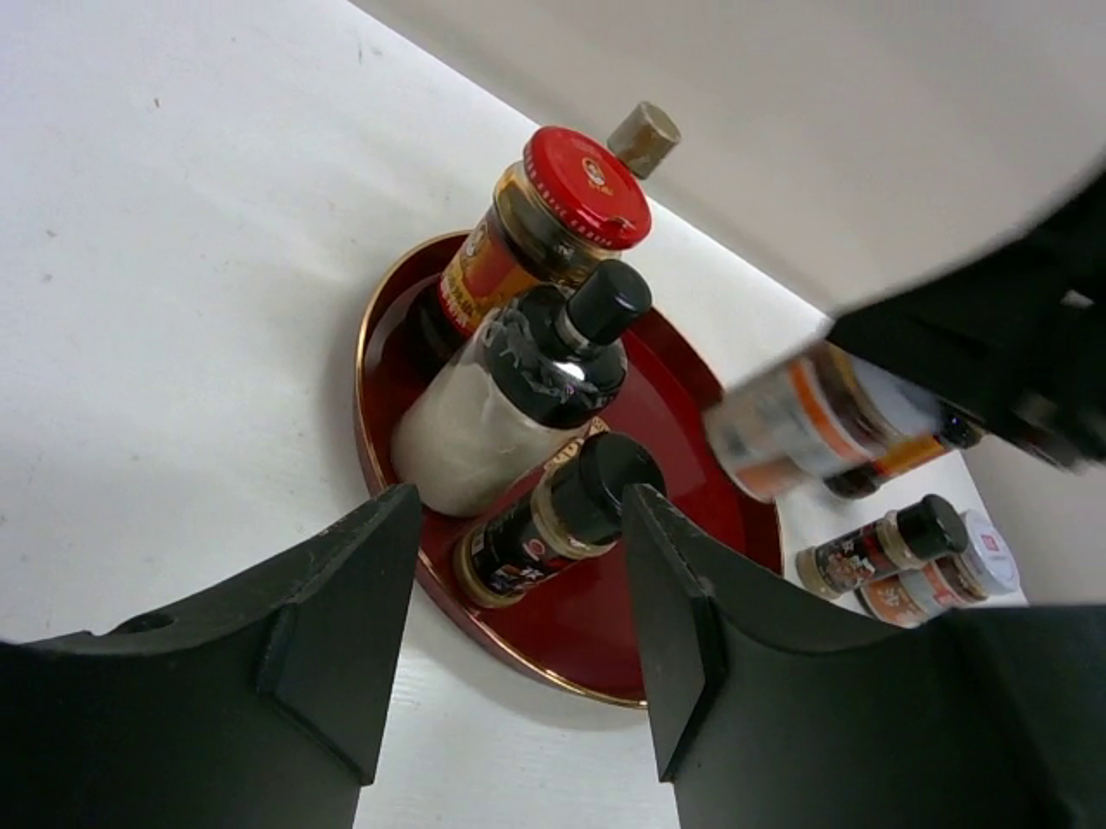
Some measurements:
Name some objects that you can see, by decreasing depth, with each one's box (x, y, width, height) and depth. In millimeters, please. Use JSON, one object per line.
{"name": "small black-capped spice jar", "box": [824, 406, 159, 93], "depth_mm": 507}
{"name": "small black-capped spice jar", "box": [797, 494, 172, 105], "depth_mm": 421}
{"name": "red round tray", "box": [354, 233, 427, 473], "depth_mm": 334}
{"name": "cork stopper", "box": [607, 102, 74, 78], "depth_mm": 324}
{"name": "glass jar with red lid", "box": [406, 104, 273, 267], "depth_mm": 272}
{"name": "small black-capped spice jar", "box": [454, 432, 211, 176], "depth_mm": 252}
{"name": "clear bottle with black cap", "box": [391, 261, 261, 255], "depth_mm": 251}

